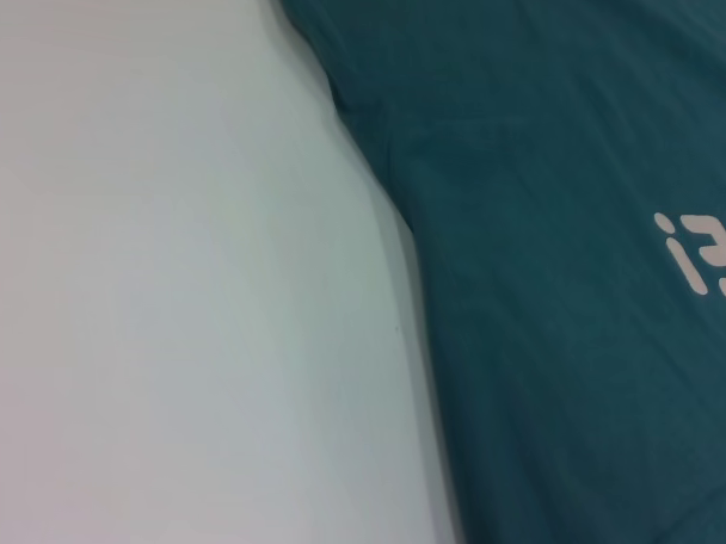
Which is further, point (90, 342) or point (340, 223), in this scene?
point (340, 223)

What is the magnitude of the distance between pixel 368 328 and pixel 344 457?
0.172 feet

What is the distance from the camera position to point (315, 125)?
32.4 centimetres

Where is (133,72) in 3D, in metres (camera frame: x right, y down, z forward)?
(-0.095, -0.082, 0.301)

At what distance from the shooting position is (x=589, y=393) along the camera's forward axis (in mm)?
284

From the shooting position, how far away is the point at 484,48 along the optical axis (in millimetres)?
409

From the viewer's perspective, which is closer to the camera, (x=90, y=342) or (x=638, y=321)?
(x=90, y=342)

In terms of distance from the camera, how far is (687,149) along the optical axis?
42.7 centimetres

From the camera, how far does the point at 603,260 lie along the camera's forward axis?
0.337 meters

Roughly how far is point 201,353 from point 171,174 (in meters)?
0.077

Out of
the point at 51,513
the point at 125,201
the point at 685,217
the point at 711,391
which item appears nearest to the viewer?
the point at 51,513

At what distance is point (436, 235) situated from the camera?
0.991ft

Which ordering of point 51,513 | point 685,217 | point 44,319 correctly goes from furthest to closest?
point 685,217 → point 44,319 → point 51,513

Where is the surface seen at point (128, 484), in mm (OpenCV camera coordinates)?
(-67, 61, 208)

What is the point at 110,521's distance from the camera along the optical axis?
0.200 metres

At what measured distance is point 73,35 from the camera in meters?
0.300

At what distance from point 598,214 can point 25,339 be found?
261mm

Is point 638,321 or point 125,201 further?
point 638,321

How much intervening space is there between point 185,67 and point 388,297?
0.441 feet

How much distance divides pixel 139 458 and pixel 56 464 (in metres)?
0.022

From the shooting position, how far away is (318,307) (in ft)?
0.880

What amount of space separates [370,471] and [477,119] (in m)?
0.192

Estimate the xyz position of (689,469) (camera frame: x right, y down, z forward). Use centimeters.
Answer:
(12.4, 7.6, 28.2)
